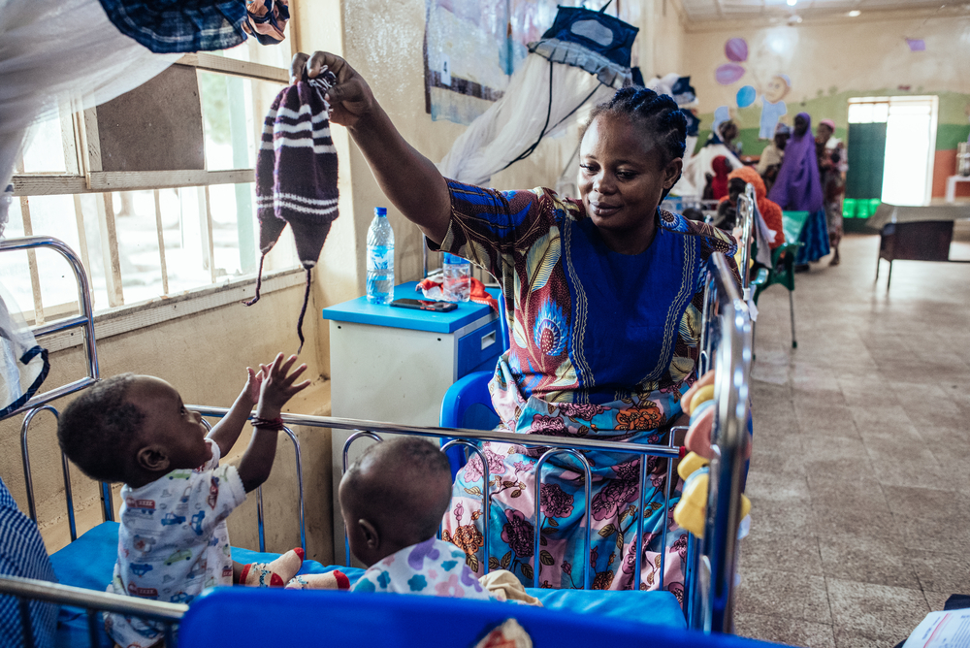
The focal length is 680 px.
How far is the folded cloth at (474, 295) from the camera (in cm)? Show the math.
Edges: (416, 284), (497, 302)
Physical span ≈ 34.5 cm
Apparent span = √((497 − 416)² + (302 − 284)²) = 83 px
Distance = focal length × physical span / apparent span = 680 × 34.5 / 83 = 282.7 cm
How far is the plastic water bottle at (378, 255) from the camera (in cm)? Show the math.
Edges: (380, 207), (380, 304)
Physical span ≈ 39.2 cm
Apparent span = 304 − 207 = 97 px
Distance = focal length × physical span / apparent span = 680 × 39.2 / 97 = 274.8 cm
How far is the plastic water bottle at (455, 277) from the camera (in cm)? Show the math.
Edges: (457, 256), (456, 301)
Physical span ≈ 18.6 cm
Apparent span = √((457 − 456)² + (301 − 256)²) = 45 px
Distance = focal length × physical span / apparent span = 680 × 18.6 / 45 = 281.1 cm
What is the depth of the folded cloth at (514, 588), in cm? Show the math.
Edges: (479, 579), (542, 605)
Physical span ≈ 11.9 cm
Apparent span = √((542 − 479)² + (605 − 579)²) = 68 px
Distance = focal length × physical span / apparent span = 680 × 11.9 / 68 = 119.0 cm
